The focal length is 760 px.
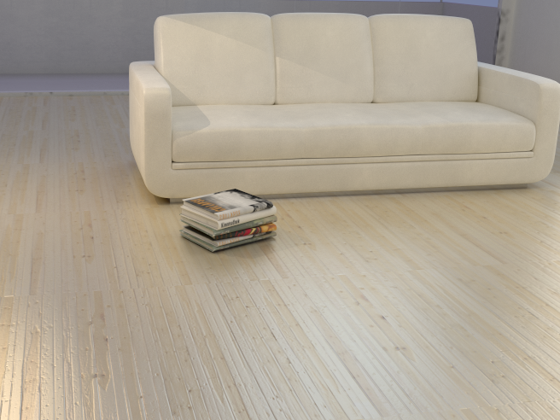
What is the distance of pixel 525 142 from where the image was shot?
13.1 feet

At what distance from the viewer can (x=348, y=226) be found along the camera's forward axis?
3390 mm

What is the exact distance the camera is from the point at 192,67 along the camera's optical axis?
3.96 meters

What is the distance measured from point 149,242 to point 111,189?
0.79m

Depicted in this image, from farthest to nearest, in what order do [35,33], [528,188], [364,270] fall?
[35,33], [528,188], [364,270]

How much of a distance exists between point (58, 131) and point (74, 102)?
1110 mm

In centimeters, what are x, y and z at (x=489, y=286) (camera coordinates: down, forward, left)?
(27, 283, -76)

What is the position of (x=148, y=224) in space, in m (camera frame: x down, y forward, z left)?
(0.06, 3.30, 0.58)

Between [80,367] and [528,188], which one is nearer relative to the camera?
[80,367]

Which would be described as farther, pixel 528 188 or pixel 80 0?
pixel 80 0

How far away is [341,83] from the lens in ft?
13.8

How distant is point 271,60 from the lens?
13.5ft

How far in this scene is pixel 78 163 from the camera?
4.22 metres

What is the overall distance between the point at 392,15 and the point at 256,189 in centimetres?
142

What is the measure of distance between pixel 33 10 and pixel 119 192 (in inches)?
162

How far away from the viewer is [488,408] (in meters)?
2.06

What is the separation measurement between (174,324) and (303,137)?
150cm

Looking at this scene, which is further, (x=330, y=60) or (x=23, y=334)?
(x=330, y=60)

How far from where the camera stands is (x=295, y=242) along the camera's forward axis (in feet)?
10.4

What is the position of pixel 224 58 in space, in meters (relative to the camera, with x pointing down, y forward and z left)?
(-0.81, 4.01, 0.29)

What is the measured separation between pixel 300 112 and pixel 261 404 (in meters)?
2.16

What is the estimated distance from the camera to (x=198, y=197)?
3.17 meters

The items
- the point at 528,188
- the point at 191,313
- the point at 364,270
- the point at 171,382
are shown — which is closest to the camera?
the point at 171,382
